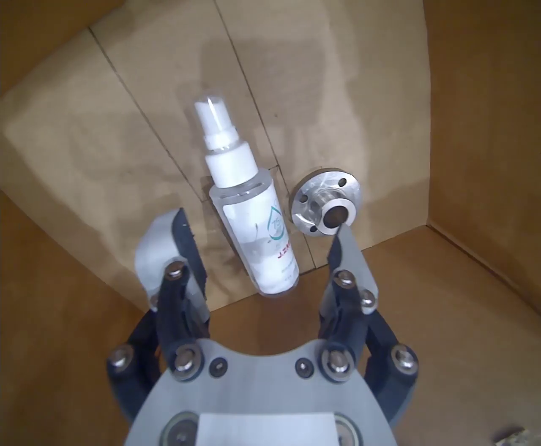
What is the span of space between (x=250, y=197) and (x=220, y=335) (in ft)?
0.508

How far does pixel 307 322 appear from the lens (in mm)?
175

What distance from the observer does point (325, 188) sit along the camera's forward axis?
147mm

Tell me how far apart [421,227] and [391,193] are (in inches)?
2.26

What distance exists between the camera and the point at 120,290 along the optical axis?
0.181 meters

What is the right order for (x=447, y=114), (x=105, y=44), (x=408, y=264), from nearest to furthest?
(x=105, y=44)
(x=447, y=114)
(x=408, y=264)

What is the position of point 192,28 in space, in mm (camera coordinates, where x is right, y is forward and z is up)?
(-36, 97, 102)

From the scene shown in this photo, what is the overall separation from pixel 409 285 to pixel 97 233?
247mm

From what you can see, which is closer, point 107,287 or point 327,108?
point 327,108

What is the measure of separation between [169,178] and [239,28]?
0.314 ft

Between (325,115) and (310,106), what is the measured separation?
1.1cm

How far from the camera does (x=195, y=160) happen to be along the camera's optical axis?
0.438 ft

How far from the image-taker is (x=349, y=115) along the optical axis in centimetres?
12.5

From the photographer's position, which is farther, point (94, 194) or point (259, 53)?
point (94, 194)

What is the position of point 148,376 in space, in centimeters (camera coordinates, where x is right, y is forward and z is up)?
(-4.0, 6.7, -5.3)

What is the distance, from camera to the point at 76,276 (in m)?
0.153

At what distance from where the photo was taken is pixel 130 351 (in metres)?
0.068

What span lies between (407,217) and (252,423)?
196mm

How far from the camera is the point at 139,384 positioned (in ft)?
0.198

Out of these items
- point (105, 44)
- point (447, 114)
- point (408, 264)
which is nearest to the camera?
point (105, 44)

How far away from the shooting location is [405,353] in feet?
0.216

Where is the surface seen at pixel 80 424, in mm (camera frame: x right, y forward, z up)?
(-116, 110, -127)
